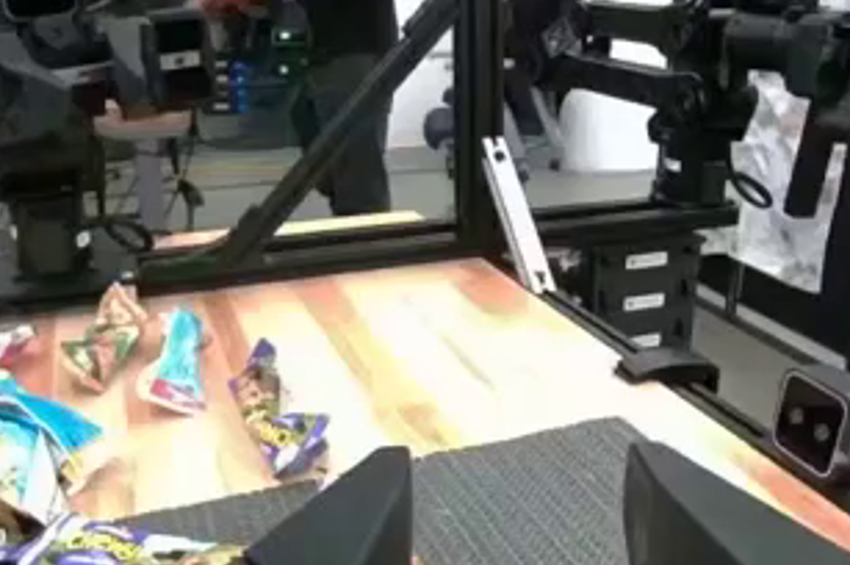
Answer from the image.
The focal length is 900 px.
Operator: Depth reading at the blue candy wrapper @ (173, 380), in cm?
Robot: around 54.3 centimeters
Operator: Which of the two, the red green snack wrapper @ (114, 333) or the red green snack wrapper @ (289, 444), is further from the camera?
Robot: the red green snack wrapper @ (114, 333)
